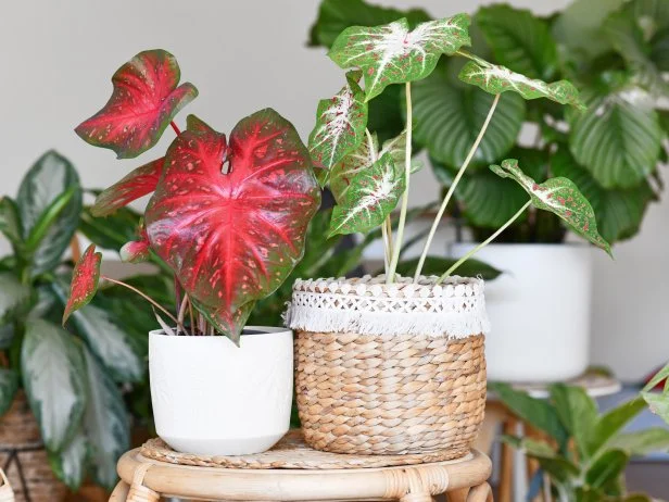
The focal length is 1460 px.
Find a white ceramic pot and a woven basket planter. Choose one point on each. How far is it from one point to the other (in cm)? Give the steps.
White ceramic pot: pixel (222, 390), depth ≈ 132.6 cm
Woven basket planter: pixel (390, 365), depth ≈ 134.6 cm
Gap in the image plane ≈ 15.5 cm
Depth gap = 134.6 - 132.6 = 2.0 cm
Total distance = √(gap in the image plane² + depth gap²) = √(15.5² + 2.0²) = 15.6 cm
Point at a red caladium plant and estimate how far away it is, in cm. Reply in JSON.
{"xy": [202, 198], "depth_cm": 128.6}
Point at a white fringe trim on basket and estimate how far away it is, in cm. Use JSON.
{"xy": [389, 306], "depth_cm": 134.7}
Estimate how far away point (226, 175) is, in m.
1.308
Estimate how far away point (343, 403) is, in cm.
136.4
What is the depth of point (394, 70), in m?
1.279
